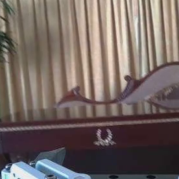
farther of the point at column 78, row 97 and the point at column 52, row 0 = the point at column 52, row 0
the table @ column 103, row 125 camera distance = 1.16 m
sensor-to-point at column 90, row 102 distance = 2.77 m
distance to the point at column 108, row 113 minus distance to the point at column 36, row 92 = -2.25 m
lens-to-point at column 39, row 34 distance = 3.42 m
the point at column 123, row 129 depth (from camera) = 1.15 m
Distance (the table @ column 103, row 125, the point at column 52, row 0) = 2.62 m
